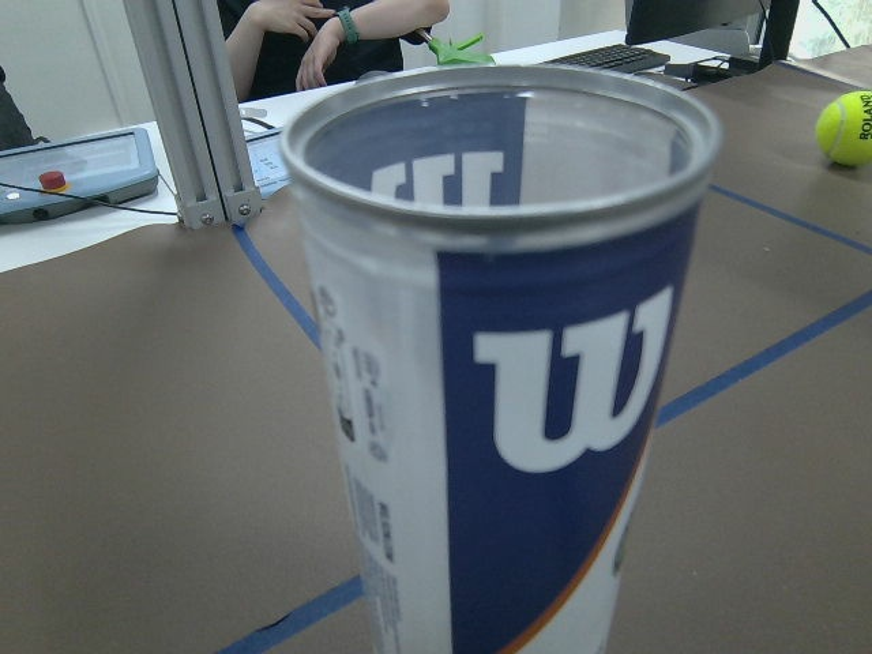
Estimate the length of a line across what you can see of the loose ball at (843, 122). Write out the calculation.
Actual size ~ 6.7 cm
Edge pixels: (843, 94), (843, 166)
Size in the image = 166 - 94 = 72 px
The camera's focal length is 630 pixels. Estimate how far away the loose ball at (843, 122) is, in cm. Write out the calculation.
Depth = focal length * actual size / size in the image = 630 * 6.7 / 72 = 58.6 cm
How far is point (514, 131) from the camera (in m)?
0.147
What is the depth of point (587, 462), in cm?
11.3
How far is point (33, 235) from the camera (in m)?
0.782
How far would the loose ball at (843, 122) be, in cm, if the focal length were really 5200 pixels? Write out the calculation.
Depth = focal length * actual size / size in the image = 5200 * 6.7 / 72 = 483.9 cm
